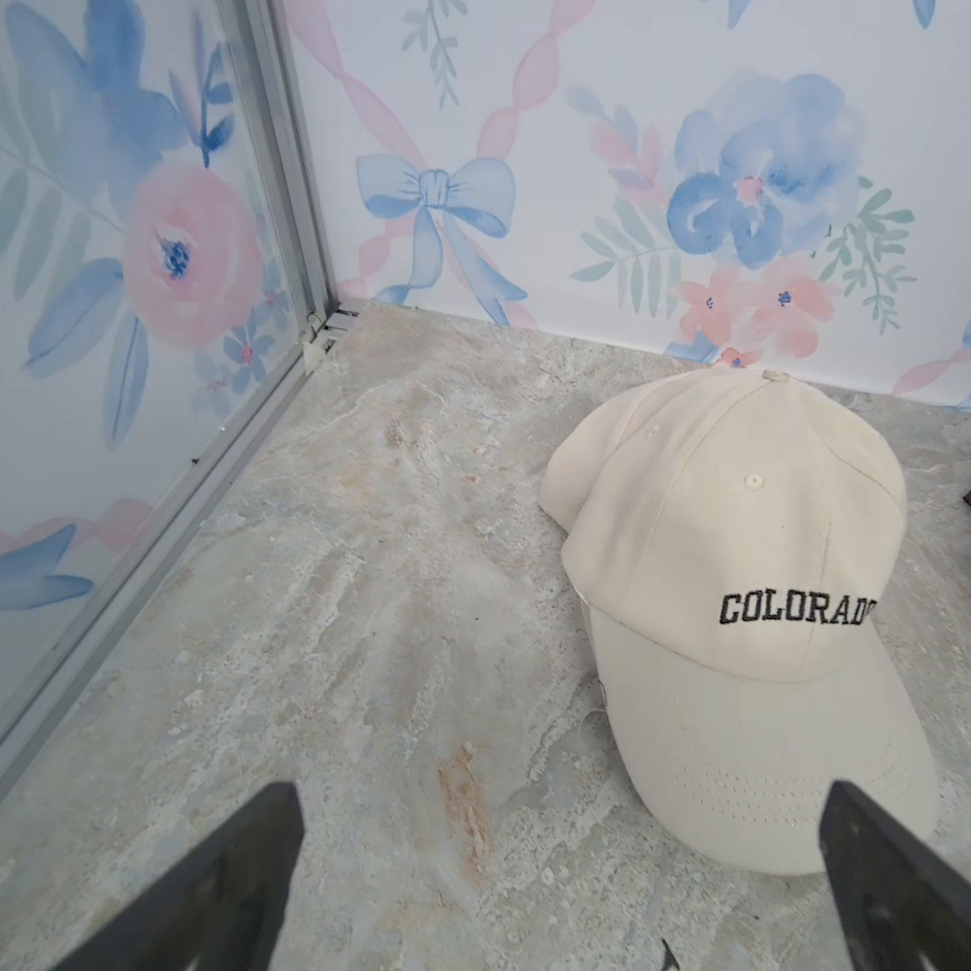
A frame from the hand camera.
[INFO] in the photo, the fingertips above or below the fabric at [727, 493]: below
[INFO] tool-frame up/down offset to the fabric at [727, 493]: down 3.1 centimeters
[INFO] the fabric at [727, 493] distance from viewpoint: 26.3 centimeters
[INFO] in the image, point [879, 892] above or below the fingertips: below
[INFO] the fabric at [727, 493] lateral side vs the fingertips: right
